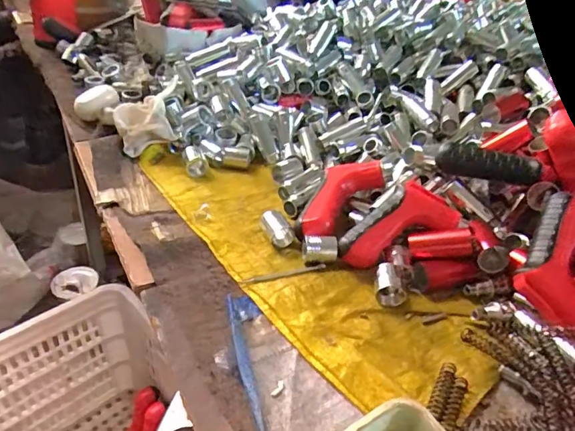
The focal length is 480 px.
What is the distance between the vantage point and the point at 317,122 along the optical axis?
0.685m

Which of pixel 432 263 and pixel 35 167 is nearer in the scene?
pixel 432 263

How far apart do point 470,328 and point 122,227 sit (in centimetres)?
37.6

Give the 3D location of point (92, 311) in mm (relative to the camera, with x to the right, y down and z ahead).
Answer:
(-340, 167, 828)

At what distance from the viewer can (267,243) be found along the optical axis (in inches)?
20.51

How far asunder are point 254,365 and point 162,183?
28.6 centimetres

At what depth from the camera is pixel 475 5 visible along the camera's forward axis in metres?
0.853

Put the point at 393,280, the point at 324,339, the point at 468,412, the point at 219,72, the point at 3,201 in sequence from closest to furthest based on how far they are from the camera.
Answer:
1. the point at 468,412
2. the point at 324,339
3. the point at 393,280
4. the point at 219,72
5. the point at 3,201

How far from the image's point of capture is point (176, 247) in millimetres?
492

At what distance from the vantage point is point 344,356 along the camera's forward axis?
1.327 ft

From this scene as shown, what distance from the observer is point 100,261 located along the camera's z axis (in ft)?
3.519

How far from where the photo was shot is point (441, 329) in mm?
447

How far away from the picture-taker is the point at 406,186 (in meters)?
0.508

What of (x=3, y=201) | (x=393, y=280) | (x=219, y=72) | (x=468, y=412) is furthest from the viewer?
(x=3, y=201)

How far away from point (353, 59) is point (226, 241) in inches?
16.15

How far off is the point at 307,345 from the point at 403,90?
459 millimetres

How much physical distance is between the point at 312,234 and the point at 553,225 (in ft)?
0.759

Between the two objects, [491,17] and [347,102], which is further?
[491,17]

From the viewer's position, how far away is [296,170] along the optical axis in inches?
24.12

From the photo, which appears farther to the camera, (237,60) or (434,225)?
(237,60)

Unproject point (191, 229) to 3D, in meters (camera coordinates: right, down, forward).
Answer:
(-0.107, 0.015, 0.526)

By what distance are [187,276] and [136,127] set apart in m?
0.257

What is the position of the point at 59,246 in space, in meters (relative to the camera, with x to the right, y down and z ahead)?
(-0.578, 0.079, 1.207)
